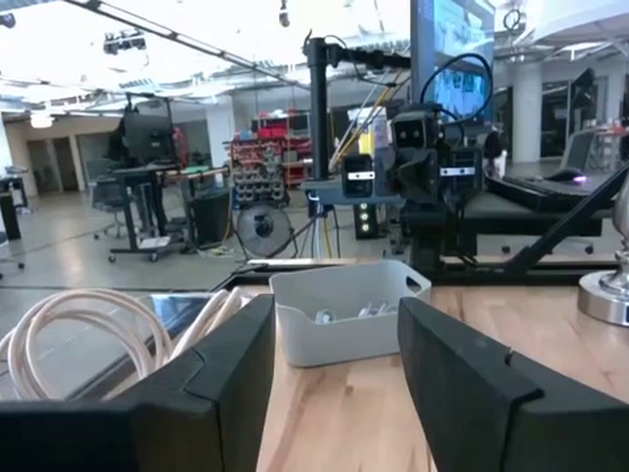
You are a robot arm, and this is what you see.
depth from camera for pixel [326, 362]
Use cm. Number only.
43.6
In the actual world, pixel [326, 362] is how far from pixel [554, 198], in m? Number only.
0.739
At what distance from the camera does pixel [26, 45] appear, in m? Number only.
4.458
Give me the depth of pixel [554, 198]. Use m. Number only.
0.932
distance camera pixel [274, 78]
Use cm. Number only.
490.3
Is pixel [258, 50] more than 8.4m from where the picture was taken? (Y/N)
N.
